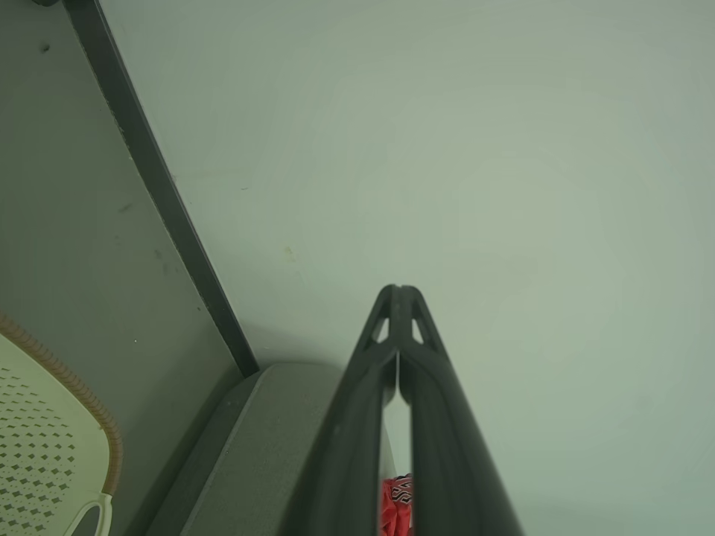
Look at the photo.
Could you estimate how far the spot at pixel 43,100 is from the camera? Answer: The spot at pixel 43,100 sits about 489 millimetres away.
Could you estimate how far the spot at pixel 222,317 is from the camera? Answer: The spot at pixel 222,317 sits about 799 millimetres away.
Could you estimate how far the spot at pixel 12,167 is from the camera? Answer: The spot at pixel 12,167 sits about 452 millimetres away.
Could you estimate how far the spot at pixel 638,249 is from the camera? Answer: The spot at pixel 638,249 sits about 527 millimetres away.
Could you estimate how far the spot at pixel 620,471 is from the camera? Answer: The spot at pixel 620,471 sits about 837 millimetres away.
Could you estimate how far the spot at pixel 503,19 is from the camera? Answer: The spot at pixel 503,19 sits about 424 millimetres away.
